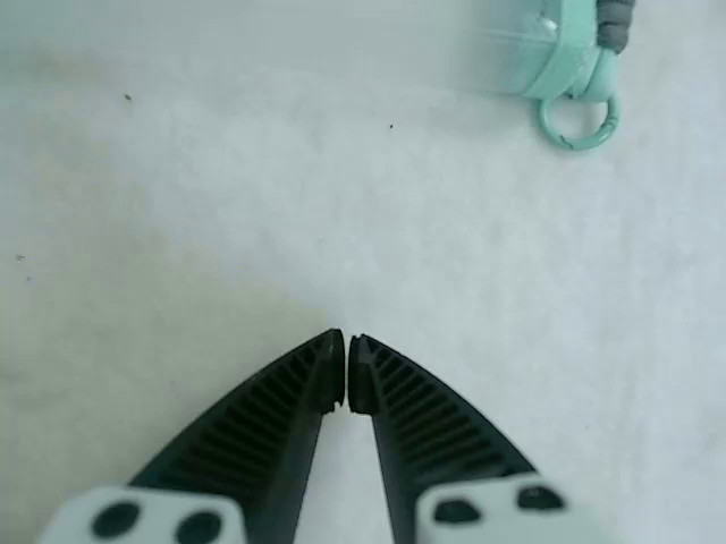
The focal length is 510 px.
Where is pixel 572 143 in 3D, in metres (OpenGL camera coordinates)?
(0.063, 0.041, -0.164)

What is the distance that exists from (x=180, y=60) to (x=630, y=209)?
0.486 feet

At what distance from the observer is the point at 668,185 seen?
170 millimetres

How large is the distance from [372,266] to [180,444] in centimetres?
7.8

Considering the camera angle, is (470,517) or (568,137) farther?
(568,137)

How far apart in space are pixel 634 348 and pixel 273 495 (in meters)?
0.127

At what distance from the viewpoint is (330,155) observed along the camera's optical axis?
0.156 meters

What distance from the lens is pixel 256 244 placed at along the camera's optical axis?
0.149 meters

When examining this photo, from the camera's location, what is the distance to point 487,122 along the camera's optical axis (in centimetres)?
16.4

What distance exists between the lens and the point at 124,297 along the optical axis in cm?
14.3

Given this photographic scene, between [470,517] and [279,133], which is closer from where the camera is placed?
[470,517]

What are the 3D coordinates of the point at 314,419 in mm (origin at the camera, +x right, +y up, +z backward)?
(-13, -33, -115)

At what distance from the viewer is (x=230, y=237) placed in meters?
0.148

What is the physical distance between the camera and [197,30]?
15.5 centimetres

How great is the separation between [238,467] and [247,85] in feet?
0.371

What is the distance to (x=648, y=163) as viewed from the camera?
0.170m

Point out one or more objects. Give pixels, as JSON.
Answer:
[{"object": "ring", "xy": [577, 121]}, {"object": "pouch", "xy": [557, 45]}]
